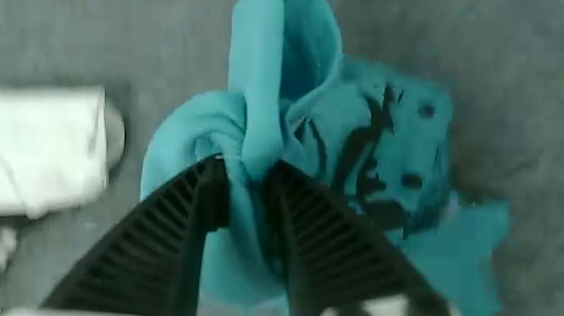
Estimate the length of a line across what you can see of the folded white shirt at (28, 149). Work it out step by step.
Physical size: about 8.4 cm
Edges: (27, 89), (30, 218)
Apparent size = sqrt((30 - 27)^2 + (218 - 89)^2) = 129 px
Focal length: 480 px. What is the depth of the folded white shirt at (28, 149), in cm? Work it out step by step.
Distance = focal length * physical size / apparent size = 480 * 8.4 / 129 = 31.3 cm
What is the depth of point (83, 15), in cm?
37.9
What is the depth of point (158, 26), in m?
0.366
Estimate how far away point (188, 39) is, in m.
0.359
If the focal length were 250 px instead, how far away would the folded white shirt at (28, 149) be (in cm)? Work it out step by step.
Distance = focal length * physical size / apparent size = 250 * 8.4 / 129 = 16.3 cm
